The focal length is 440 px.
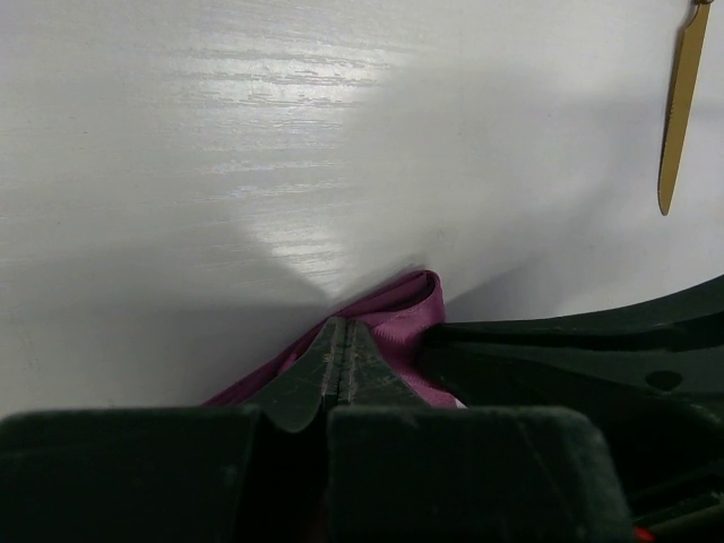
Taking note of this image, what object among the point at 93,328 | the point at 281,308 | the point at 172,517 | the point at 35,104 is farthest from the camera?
the point at 281,308

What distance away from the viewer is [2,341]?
0.105 m

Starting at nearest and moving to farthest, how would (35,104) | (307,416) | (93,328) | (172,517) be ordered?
(172,517) → (307,416) → (35,104) → (93,328)

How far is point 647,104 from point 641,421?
0.161 meters

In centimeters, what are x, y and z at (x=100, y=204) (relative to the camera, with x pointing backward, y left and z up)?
(-10.6, 6.4, 1.8)

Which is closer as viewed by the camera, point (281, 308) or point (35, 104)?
point (35, 104)

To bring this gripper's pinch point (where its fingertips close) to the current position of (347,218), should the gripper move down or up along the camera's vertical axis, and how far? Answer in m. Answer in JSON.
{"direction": "up", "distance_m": 0.036}

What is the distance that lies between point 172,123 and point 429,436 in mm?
105

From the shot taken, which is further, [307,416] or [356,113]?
[356,113]

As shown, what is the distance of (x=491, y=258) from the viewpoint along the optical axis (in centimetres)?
19.2

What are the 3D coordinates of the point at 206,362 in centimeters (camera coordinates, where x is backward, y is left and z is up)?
(-13.7, 4.9, -2.6)

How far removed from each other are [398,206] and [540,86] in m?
0.076

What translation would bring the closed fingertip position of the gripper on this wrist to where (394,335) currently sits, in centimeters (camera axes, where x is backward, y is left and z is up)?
(-1.5, -1.7, -0.5)

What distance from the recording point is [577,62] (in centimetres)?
17.7

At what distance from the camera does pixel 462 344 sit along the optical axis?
0.165 metres

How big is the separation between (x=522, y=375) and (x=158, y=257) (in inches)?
4.70

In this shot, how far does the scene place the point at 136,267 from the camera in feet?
0.379

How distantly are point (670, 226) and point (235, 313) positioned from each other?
0.274 meters

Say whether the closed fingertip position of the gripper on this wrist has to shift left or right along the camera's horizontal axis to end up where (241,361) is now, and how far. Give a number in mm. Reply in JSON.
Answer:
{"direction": "left", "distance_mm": 34}

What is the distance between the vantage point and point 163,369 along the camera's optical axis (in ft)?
0.425

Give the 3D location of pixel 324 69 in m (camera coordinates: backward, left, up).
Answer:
(-0.123, 0.012, 0.058)

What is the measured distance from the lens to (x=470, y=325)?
17.2 cm

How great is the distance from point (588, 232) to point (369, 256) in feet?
0.444

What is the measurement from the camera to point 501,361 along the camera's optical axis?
0.152 meters

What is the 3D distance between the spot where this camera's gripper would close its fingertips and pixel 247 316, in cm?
3.3

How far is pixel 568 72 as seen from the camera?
176 millimetres

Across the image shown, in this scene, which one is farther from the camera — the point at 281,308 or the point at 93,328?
the point at 281,308
